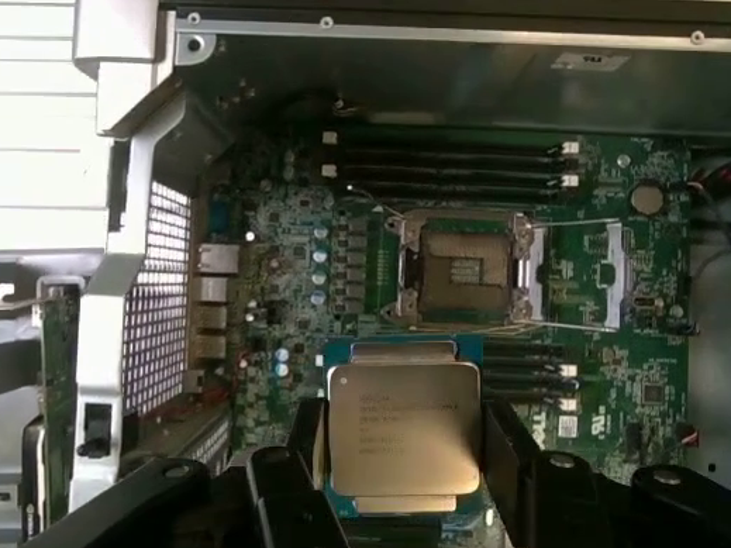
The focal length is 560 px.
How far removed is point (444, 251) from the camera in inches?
13.82

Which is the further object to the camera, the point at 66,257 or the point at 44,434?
the point at 66,257

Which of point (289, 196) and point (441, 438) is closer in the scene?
point (441, 438)

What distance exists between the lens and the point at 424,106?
12.50 inches

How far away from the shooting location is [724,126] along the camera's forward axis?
0.324 metres

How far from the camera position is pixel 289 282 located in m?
0.353

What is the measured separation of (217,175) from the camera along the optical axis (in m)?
0.336

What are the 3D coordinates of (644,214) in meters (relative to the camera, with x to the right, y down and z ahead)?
(0.177, -0.038, 0.351)

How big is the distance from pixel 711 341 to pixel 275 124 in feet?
1.031

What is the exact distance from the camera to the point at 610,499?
0.321 feet

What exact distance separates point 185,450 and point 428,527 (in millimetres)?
165

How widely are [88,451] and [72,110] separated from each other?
0.884 ft

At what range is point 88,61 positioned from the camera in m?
0.207

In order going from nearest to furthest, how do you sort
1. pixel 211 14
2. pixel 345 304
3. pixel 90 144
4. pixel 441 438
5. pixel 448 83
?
pixel 441 438, pixel 211 14, pixel 448 83, pixel 345 304, pixel 90 144

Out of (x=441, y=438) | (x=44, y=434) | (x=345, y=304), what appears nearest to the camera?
(x=441, y=438)

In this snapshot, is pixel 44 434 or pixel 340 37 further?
pixel 44 434

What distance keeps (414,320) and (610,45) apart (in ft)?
0.640

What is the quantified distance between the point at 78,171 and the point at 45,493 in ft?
0.680

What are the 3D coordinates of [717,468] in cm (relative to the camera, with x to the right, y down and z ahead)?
(22.5, 12.4, 35.6)

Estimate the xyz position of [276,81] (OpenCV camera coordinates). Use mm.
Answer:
(-44, -97, 274)

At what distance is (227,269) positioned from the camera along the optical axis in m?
0.325

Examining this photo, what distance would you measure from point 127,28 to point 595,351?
31.1 cm

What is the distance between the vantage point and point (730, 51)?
0.206 metres
